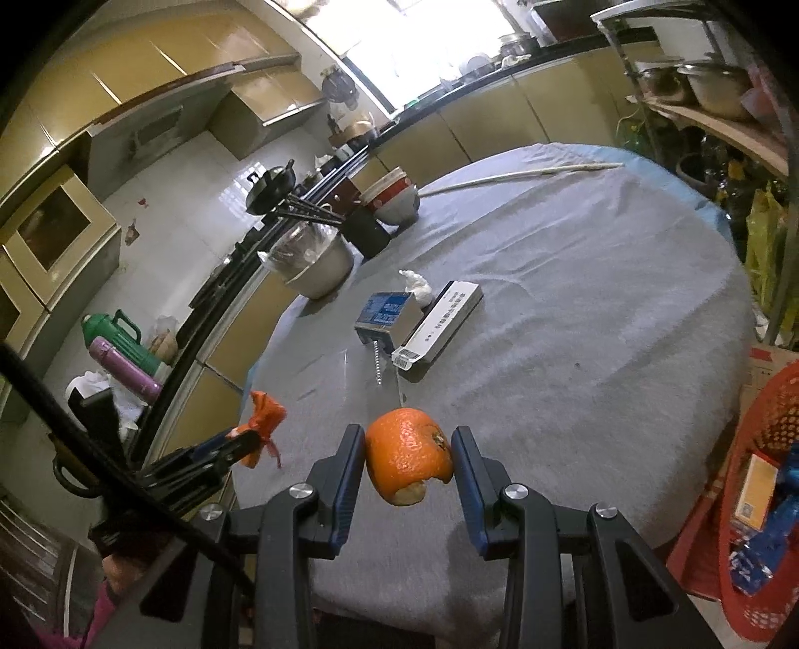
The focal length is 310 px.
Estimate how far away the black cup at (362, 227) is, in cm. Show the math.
Actual size ≈ 7.5 cm
Edges: (348, 241), (375, 217)
Size in the image = √((375 − 348)² + (241 − 217)²) = 36 px
Distance = focal length × actual size / size in the image = 310 × 7.5 / 36 = 64.6 cm
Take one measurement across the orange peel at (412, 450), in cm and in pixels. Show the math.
Actual size ≈ 3.4 cm
Edges: (370, 479), (442, 431)
Size in the image = √((442 − 370)² + (479 − 431)²) = 87 px
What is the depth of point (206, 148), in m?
1.18
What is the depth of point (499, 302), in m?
0.31
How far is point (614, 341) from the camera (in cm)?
19.9
